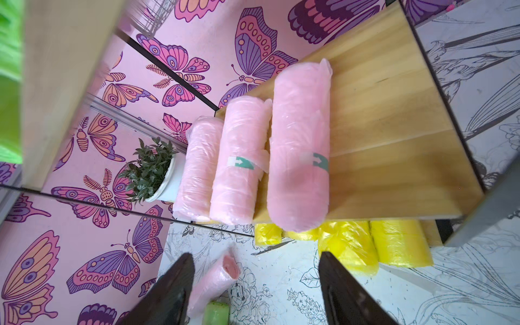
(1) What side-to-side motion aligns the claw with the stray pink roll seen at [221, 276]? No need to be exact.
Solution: left: 0.07 meters
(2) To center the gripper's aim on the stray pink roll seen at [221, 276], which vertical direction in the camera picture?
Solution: down
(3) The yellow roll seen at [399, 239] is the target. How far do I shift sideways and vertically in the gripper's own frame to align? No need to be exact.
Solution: right: 0.17 meters, then down: 0.08 meters
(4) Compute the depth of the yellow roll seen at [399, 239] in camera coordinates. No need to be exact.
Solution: approximately 0.21 meters
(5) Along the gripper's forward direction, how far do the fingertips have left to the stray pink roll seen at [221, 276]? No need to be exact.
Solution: approximately 0.17 meters
